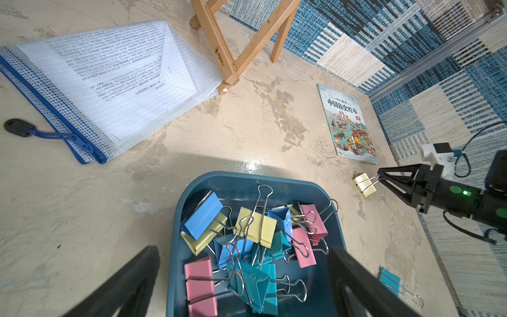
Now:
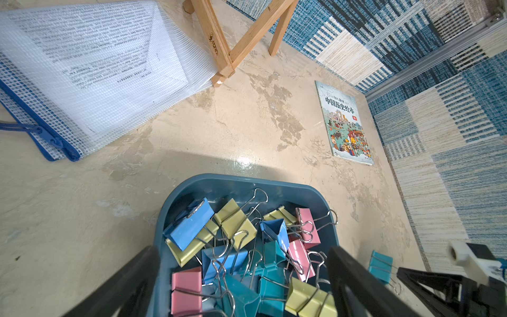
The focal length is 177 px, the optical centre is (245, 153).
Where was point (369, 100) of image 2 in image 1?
[373, 100]
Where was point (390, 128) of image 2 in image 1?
[396, 127]
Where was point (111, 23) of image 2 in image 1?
[129, 43]
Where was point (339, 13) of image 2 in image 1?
[337, 19]
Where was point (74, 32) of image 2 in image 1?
[99, 53]
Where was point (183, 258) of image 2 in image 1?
[198, 246]
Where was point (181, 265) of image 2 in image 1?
[196, 253]
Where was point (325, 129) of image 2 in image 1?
[328, 129]
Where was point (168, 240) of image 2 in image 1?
[182, 232]
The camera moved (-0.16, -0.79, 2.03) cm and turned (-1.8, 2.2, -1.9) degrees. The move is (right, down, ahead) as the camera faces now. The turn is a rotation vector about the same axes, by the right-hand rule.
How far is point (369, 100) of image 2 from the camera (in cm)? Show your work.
Same point in image 1: (373, 100)
Lens distortion: small
With the camera's turn undone = (373, 100) rotated by (1.8, -2.2, 1.9) degrees = (366, 99)
Parallax in x = 366 - 369 = -3 px, too small to triangulate
Depth ~ 76.4 cm
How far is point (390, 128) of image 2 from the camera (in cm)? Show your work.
Same point in image 1: (396, 127)
Lens distortion: small
With the camera's turn undone = (396, 127) rotated by (1.8, -2.2, 1.9) degrees = (386, 127)
Parallax in x = 386 - 390 = -4 px, too small to triangulate
Depth ~ 69.4 cm
